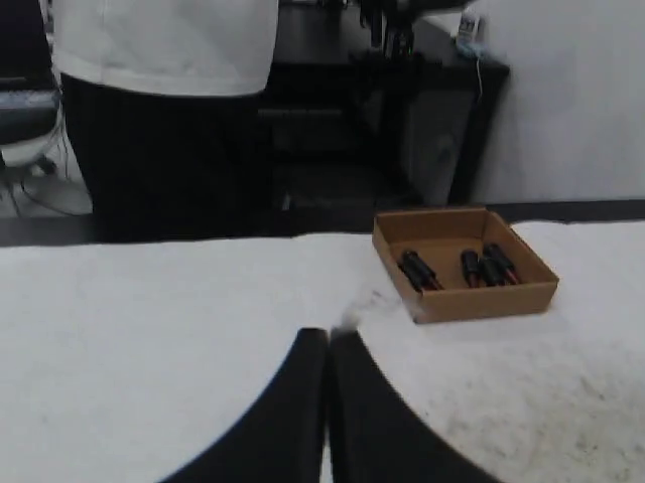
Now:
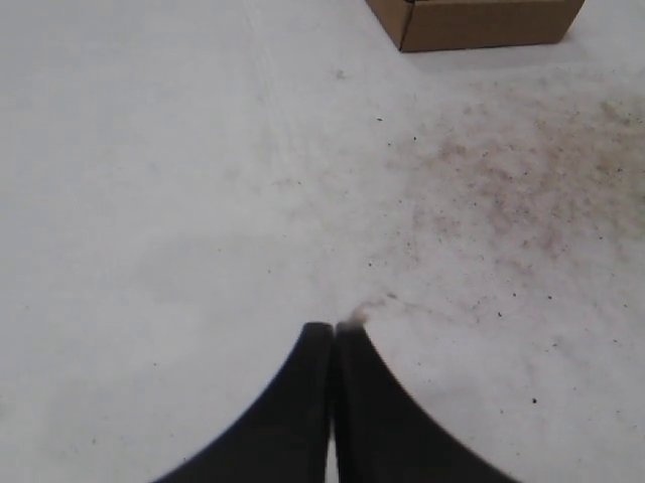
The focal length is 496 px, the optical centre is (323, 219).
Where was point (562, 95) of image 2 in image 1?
[546, 366]
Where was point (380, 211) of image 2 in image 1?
hidden
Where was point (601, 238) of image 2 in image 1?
out of view
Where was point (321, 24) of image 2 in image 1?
[354, 297]
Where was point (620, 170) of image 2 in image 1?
[592, 446]
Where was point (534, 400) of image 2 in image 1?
out of view
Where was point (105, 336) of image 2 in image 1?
out of view
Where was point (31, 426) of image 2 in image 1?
out of view
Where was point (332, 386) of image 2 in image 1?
on the gripper
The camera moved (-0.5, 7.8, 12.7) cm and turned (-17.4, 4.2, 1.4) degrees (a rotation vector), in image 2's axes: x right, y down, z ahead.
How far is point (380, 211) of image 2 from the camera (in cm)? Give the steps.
Match in image 1: hidden, so can't triangulate
Depth by eye ≈ 27.6 cm
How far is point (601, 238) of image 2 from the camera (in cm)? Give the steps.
Match in image 1: out of view, so can't triangulate
Depth by eye ≈ 28.3 cm
